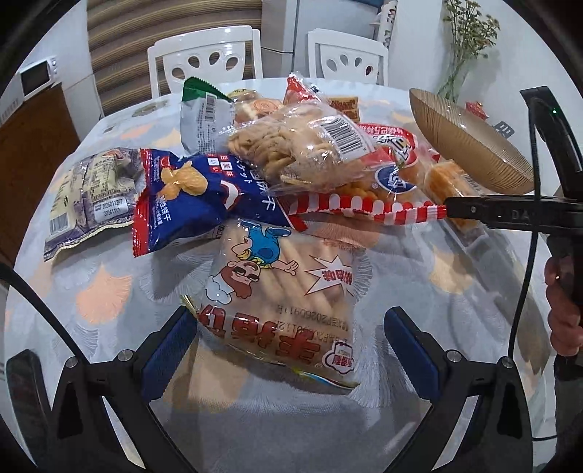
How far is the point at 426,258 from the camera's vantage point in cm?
15.3

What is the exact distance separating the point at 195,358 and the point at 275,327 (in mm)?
54

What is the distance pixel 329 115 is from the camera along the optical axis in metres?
0.122

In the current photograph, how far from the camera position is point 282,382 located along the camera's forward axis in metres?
0.100

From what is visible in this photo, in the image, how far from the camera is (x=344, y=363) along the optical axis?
0.088m

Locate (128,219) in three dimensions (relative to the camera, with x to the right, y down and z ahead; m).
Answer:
(-0.123, -0.018, 0.139)

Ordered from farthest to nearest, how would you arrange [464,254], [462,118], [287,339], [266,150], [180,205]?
[462,118] → [464,254] → [266,150] → [180,205] → [287,339]

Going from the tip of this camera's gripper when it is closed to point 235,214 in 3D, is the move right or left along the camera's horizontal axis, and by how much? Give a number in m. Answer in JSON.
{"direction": "left", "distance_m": 0.033}

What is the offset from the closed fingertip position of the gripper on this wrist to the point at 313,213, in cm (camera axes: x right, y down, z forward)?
(1.9, -5.8, 4.0)

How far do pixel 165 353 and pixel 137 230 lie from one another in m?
0.067

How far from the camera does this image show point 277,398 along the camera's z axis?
0.094 meters

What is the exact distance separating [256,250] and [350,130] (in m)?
0.089

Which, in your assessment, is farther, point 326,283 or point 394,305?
point 394,305

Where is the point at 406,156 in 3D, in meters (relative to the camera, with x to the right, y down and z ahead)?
(0.088, -0.066, 0.144)

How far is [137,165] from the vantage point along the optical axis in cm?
17.5

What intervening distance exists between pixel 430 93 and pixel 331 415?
19.40 inches

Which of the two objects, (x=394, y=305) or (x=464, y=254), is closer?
(x=394, y=305)

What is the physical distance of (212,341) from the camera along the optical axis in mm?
110

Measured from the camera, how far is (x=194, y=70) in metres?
0.495

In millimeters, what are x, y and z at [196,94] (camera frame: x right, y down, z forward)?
(-67, -108, 126)

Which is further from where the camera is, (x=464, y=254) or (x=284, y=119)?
(x=464, y=254)

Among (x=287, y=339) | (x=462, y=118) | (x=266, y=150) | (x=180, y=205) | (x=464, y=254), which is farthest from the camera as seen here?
(x=462, y=118)

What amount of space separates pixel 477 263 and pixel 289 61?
1197 millimetres

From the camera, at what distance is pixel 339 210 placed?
0.486ft

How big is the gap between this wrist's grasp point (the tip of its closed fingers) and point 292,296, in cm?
3.4

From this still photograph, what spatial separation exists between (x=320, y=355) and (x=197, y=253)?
103 mm

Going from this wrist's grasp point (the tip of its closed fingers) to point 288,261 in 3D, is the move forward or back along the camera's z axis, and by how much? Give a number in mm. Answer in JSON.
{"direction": "back", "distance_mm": 21}
